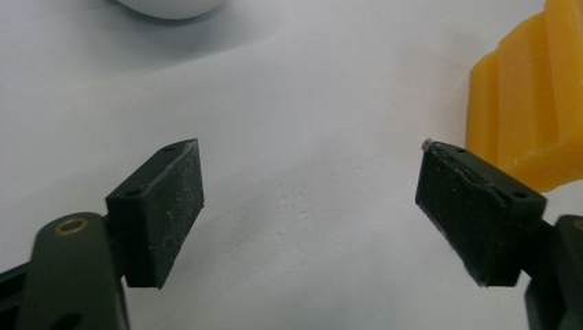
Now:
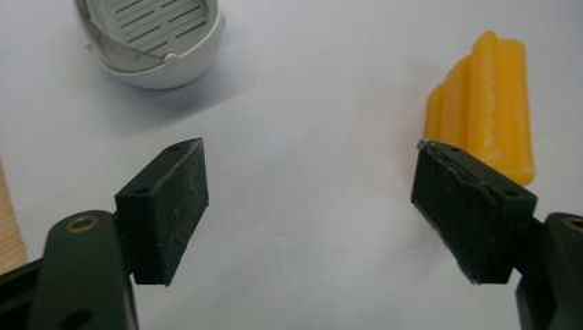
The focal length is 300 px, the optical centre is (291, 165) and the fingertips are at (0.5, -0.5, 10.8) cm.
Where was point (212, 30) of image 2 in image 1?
out of view
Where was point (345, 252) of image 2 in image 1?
[384, 239]
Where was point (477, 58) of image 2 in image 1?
[555, 16]
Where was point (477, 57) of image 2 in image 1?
[555, 14]
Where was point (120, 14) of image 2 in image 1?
out of view
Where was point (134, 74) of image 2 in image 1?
out of view
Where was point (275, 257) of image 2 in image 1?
[298, 240]
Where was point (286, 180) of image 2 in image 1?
[312, 147]
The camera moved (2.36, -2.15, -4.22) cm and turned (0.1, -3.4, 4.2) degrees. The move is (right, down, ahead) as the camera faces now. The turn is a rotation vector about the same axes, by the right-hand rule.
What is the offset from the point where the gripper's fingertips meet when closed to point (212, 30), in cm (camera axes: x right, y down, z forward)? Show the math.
Same point in image 1: out of view, so can't triangulate
Depth: about 18.8 cm
Right of the camera = (x - centre x) * depth / focal length = (212 - 291) * 18.8 / 300 = -5.0 cm
Down from the camera = (y - centre y) * depth / focal length = (30 - 165) * 18.8 / 300 = -8.5 cm
Offset = (right, down, depth) - fingertips = (-5.0, -8.5, 18.8) - (0.5, -0.5, 10.8) = (-5.5, -8.0, 8.0) cm
Between the fingers? no
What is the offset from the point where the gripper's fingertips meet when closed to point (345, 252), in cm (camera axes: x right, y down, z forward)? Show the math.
Same point in image 1: (384, 239)
Lens distortion: small
With the camera's turn undone = (384, 239) rotated by (-0.1, 3.4, -4.2) degrees = (409, 233)
Shift in x = 409 - 345 = 64 px
Pixels from centre = 409 - 291 = 118 px
Depth = (focal length * move right - pixels from centre * move ahead) / shift = (300 * 2.36 - 118 * (-4.22)) / 64 = (708 - (-497.96)) / 64 = 1205.96 / 64 = 18.8 cm
Right of the camera = (x - centre x) * depth / focal length = (345 - 291) * 18.8 / 300 = 3.4 cm
Down from the camera = (y - centre y) * depth / focal length = (252 - 165) * 18.8 / 300 = 5.5 cm
Offset = (right, down, depth) - fingertips = (3.4, 5.5, 18.8) - (0.5, -0.5, 10.8) = (2.9, 6.0, 8.0) cm
Between the fingers? no
